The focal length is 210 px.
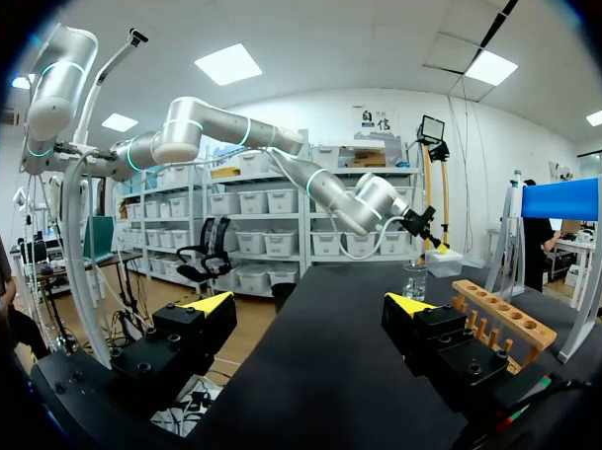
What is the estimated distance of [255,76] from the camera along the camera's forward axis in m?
2.038

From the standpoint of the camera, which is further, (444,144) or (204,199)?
(204,199)

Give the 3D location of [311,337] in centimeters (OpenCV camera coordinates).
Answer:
(1.7, 19.5, 32.6)

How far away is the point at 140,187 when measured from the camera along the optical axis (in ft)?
8.626

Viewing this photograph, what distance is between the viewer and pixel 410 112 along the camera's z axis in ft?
7.016

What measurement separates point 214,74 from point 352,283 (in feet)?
8.358

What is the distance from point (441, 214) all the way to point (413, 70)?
1.796 meters

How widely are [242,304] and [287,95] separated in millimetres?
2721

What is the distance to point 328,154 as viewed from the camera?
191.6 cm

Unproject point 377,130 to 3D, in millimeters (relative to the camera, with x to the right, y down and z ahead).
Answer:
(924, -1161, 2255)

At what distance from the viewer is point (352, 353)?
0.878 feet

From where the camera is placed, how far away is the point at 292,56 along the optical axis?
169.8cm

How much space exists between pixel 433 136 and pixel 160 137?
200.5cm

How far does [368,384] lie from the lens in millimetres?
195

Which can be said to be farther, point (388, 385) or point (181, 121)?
point (181, 121)

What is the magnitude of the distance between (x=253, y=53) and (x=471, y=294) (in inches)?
97.85

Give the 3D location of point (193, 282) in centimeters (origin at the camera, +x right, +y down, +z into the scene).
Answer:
(-141.1, 75.2, 239.3)

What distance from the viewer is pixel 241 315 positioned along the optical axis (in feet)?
6.025

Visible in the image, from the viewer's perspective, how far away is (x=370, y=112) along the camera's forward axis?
2.260 m

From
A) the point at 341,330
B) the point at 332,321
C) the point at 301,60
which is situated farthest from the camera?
the point at 301,60

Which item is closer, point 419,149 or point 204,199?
point 419,149

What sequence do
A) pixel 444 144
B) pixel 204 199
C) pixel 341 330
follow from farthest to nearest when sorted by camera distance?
pixel 204 199, pixel 444 144, pixel 341 330

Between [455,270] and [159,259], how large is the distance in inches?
130.90
